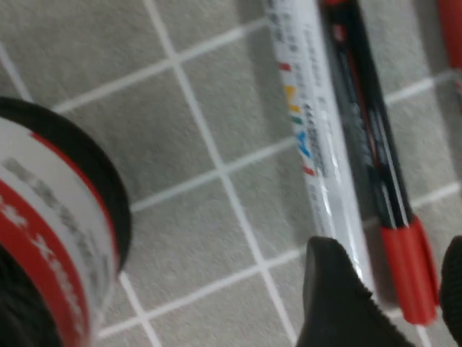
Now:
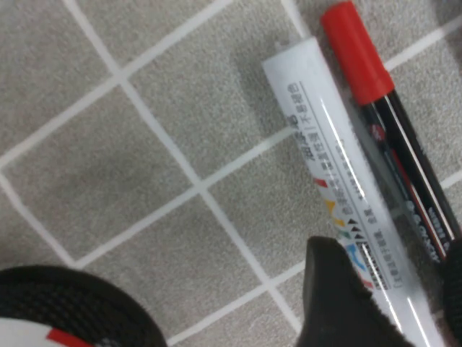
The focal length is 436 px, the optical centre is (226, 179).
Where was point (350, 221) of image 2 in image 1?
[305, 106]
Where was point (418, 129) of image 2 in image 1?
[372, 45]
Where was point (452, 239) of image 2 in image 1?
[386, 144]
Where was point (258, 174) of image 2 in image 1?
[227, 57]
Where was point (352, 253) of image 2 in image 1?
[301, 140]
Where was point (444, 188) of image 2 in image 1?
[385, 102]
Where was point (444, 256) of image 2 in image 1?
[376, 159]
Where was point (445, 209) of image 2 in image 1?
[385, 119]
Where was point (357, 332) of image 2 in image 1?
on the gripper
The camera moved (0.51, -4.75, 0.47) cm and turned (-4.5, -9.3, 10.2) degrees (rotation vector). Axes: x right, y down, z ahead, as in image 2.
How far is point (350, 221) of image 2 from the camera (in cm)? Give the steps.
Same point in image 1: (305, 106)
Lens distortion: small
Corrected for the turn = (305, 106) rotated by (4.5, 9.3, -10.2) degrees = (364, 46)
Shift in y = 46 - 221 = -175 px
Pixels from centre = 46 - 179 = -133 px
Depth = (focal length × move down - pixels from centre × move ahead) / shift = (436 × (-4.75) - (-133) × 0.47) / (-175) = (-2071 - (-62.51)) / (-175) = -2008.49 / (-175) = 11.5 cm
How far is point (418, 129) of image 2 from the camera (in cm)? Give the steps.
Same point in image 1: (372, 45)
Lens distortion: small
Corrected for the turn = (372, 45) rotated by (4.5, 9.3, -10.2) degrees = (429, -37)
Shift in y = -37 - 129 = -166 px
Pixels from centre = -37 - 179 = -216 px
Depth = (focal length × move down - pixels from centre × move ahead) / shift = (436 × (-4.75) - (-216) × 0.47) / (-166) = (-2071 - (-101.52)) / (-166) = -1969.48 / (-166) = 11.9 cm
